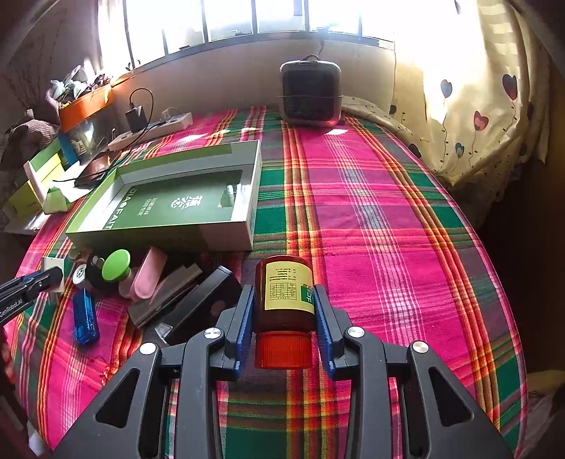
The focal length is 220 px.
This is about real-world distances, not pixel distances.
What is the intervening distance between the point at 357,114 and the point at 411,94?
0.182m

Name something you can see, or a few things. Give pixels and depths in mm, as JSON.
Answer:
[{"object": "brown bottle", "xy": [288, 293], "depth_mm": 99}]

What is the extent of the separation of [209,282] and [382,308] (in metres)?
0.124

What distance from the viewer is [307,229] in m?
0.198

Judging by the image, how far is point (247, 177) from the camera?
0.259m

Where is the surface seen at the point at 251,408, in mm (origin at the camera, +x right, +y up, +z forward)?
(-18, -105, 102)

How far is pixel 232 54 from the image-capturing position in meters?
0.423

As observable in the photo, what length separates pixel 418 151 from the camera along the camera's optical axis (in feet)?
1.286

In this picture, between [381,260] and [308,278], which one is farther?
[381,260]

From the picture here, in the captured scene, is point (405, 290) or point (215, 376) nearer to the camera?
point (215, 376)

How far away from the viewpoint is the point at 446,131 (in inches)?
13.42

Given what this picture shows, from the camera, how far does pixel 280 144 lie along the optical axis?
32.6cm

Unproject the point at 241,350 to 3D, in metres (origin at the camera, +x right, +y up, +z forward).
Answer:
(-0.015, -0.042, 0.073)

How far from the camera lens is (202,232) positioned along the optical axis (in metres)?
0.166

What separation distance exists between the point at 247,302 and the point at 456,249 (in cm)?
20.8

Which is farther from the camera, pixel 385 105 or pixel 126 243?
pixel 385 105

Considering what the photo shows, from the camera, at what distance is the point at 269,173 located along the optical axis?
0.267 m

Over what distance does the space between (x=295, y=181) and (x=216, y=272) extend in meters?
0.153
